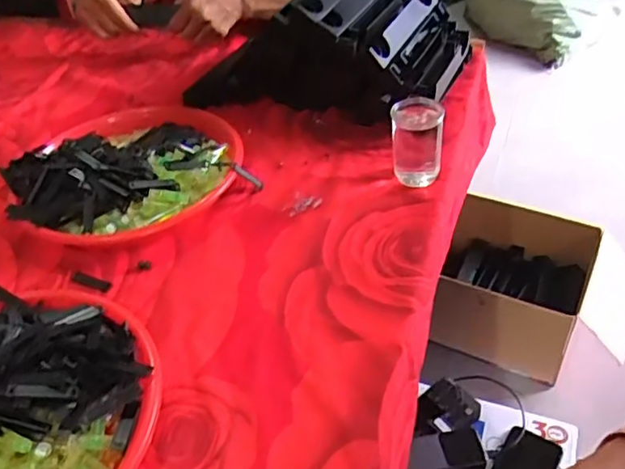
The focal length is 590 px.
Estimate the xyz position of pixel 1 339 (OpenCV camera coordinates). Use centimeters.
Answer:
(-23.5, 7.9, 45.2)

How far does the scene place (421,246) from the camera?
1.914 feet

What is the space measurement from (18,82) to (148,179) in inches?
16.65

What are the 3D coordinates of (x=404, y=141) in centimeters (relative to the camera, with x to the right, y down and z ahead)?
(10.3, -10.5, 66.3)

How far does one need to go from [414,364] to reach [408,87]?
366mm

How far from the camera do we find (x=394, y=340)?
19.36 inches

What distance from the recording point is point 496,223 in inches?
46.29

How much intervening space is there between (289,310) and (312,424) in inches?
4.44

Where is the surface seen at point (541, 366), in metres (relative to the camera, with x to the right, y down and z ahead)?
(0.392, 0.227, 1.010)

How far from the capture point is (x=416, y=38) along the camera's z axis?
33.39 inches

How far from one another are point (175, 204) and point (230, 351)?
0.624ft

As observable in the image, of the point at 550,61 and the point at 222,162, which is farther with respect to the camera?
the point at 550,61

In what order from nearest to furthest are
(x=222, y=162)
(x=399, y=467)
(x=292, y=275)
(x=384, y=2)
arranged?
(x=399, y=467) → (x=292, y=275) → (x=222, y=162) → (x=384, y=2)

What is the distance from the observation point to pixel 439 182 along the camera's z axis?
0.658 metres

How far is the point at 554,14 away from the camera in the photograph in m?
2.608

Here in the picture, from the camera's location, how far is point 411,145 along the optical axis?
0.670 m

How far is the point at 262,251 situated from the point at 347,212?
10.1 cm

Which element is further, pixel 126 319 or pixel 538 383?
pixel 538 383

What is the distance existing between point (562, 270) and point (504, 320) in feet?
0.861

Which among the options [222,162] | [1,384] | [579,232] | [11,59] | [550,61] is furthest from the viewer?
[550,61]

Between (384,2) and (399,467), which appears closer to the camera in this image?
(399,467)

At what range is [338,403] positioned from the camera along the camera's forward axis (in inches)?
17.71

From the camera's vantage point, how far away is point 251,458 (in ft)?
1.397
